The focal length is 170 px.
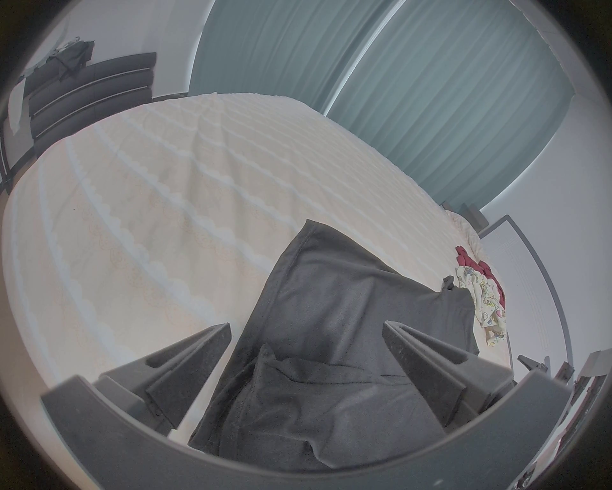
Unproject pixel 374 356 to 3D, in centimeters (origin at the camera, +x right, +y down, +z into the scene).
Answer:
(8.5, 13.8, 17.2)

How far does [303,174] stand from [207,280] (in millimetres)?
278

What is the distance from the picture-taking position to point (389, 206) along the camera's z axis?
46.0cm

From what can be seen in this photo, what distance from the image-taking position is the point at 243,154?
282 millimetres

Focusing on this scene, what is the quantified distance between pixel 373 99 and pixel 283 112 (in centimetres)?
94.3

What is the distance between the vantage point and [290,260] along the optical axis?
0.186 m

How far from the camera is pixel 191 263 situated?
143 millimetres

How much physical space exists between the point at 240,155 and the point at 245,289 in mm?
253

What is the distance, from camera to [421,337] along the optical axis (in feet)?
0.215

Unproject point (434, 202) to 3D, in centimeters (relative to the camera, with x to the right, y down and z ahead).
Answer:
(96.6, -32.0, 103.1)

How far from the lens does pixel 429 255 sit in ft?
1.375

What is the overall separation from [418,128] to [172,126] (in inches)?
62.66

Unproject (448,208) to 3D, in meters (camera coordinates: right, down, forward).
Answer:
(1.373, -0.353, 1.272)

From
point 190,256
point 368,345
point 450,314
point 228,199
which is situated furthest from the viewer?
point 450,314

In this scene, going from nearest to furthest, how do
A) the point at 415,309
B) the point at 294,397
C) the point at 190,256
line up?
the point at 294,397 < the point at 190,256 < the point at 415,309

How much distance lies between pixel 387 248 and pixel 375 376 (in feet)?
0.784

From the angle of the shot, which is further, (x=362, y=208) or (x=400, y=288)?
(x=362, y=208)

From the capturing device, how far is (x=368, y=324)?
194 mm

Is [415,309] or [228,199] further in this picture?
[415,309]

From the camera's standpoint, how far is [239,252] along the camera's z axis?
0.175 meters

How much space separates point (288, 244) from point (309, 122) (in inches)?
27.68

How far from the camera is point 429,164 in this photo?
3.850 feet

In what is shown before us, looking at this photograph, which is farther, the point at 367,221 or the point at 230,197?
the point at 367,221
